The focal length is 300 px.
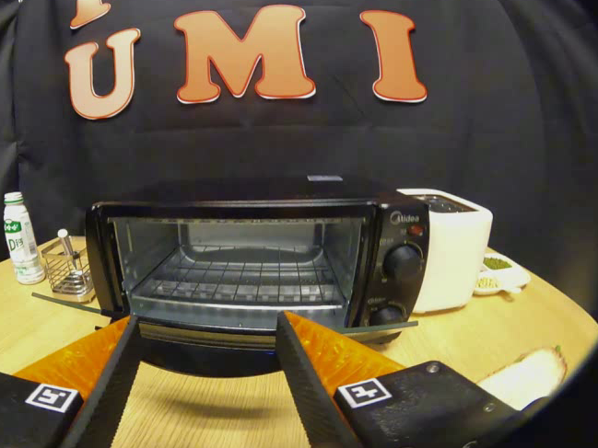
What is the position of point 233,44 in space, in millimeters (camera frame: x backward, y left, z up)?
(-587, 123, 488)

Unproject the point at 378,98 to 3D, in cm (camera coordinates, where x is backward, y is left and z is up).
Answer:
(-64.3, -20.7, 32.2)

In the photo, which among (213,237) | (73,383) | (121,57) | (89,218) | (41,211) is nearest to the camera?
(73,383)

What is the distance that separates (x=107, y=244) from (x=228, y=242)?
22.5cm

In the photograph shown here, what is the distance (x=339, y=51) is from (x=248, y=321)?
2.200 feet

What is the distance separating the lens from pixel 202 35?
57.4 cm

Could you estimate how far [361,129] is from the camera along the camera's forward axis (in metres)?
0.66

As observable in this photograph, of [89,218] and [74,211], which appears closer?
[89,218]

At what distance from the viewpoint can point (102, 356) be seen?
92 millimetres

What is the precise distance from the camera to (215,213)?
0.22m

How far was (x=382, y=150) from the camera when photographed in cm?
67.9

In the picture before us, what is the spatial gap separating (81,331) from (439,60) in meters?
0.96

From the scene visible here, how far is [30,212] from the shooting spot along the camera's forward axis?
692 mm

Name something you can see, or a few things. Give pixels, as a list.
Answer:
- open black glass-doored toaster oven (252,258)

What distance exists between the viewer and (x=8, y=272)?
342 millimetres

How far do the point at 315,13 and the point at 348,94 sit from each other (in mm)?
255

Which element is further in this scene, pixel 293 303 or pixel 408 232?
pixel 293 303

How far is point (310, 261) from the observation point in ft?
1.40
